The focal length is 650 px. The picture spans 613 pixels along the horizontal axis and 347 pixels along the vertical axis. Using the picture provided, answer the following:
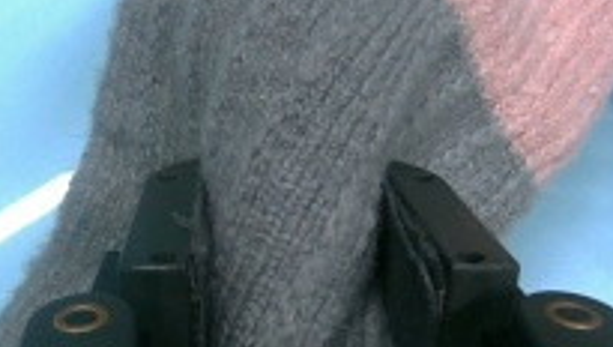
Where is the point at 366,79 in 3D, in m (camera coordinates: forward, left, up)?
(0.106, -0.009, 0.015)

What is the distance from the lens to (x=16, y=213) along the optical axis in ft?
0.544

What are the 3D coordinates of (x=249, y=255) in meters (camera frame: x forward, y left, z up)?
(0.095, 0.009, -0.012)

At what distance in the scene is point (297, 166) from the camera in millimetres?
100

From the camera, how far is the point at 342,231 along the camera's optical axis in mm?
98

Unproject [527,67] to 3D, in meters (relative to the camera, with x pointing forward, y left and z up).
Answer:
(0.129, -0.041, 0.020)

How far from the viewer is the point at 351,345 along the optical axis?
3.80 inches

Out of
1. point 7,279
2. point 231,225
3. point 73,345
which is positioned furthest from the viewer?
point 7,279

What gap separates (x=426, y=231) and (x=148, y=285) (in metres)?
0.037

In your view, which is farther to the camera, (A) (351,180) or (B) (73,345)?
(A) (351,180)

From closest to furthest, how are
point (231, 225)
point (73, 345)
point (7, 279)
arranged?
point (73, 345) → point (231, 225) → point (7, 279)

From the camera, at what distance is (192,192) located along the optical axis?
97mm

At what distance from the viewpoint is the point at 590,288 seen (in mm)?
174

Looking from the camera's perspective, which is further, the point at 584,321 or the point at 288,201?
the point at 288,201

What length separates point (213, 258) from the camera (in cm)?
9.5

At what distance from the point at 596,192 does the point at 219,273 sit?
0.409ft

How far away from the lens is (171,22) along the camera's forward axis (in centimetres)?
12.4

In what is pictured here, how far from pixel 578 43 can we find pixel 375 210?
0.064m

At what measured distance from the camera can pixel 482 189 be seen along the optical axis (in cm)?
12.1

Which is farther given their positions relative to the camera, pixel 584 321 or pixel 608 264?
pixel 608 264

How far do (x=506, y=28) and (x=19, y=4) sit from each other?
0.134 meters

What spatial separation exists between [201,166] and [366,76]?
0.098 ft
